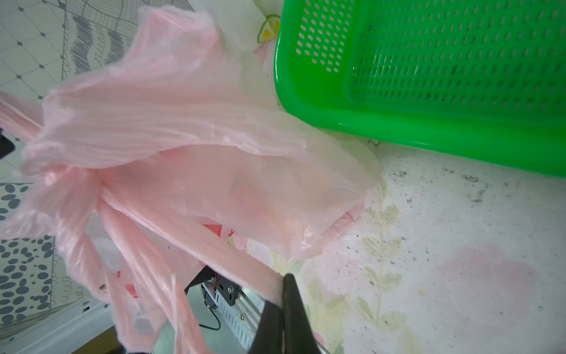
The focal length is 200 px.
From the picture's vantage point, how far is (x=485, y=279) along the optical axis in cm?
16.9

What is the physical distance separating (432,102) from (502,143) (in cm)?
11.4

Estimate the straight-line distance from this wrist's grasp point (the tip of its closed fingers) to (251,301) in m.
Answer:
0.325

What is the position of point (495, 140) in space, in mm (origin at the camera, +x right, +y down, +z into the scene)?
(110, -16, 101)

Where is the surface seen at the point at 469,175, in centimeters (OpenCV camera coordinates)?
(17.1, 0.2, 17.8)

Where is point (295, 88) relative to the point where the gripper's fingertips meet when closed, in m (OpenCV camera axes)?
(0.015, -0.132, 0.110)

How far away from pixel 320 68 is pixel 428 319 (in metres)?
0.269

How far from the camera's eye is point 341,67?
0.245 metres

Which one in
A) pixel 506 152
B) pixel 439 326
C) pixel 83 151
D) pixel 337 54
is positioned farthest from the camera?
pixel 337 54

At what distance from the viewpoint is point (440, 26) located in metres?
0.191

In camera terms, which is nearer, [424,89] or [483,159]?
[483,159]

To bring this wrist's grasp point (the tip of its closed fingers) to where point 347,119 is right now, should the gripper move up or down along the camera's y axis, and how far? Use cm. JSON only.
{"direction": "up", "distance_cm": 9.0}

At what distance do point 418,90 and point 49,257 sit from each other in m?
0.813

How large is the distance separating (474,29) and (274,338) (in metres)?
0.266

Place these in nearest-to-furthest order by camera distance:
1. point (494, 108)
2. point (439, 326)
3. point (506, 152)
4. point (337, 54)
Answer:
point (506, 152) < point (494, 108) < point (439, 326) < point (337, 54)

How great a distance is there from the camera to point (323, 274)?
27.3 centimetres

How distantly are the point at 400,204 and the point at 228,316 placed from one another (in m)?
0.394

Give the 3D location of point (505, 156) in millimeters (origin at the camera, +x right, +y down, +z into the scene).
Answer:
(113, -8, 99)

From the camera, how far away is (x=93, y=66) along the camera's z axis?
1.505 feet

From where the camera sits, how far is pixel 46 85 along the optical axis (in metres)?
0.416

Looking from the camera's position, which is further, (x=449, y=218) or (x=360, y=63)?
(x=360, y=63)

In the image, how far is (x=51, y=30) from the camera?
0.405m

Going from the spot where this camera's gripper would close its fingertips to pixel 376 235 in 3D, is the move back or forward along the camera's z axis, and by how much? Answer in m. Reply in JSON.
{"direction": "forward", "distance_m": 0.133}

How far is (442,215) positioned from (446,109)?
0.094m

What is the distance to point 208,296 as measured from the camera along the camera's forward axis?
46.5cm

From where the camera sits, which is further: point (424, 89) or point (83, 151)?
point (424, 89)

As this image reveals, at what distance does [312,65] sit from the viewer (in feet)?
0.729
